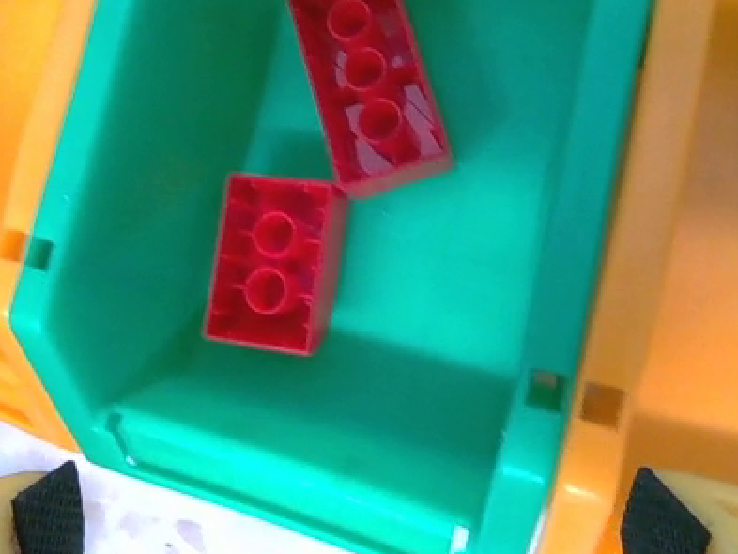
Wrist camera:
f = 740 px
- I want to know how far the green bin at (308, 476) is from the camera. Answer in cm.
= 18.0
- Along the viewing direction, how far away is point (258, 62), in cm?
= 22.8
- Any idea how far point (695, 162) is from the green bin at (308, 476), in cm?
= 13.3
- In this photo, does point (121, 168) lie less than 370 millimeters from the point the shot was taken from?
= yep
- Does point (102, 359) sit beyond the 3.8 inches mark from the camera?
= yep
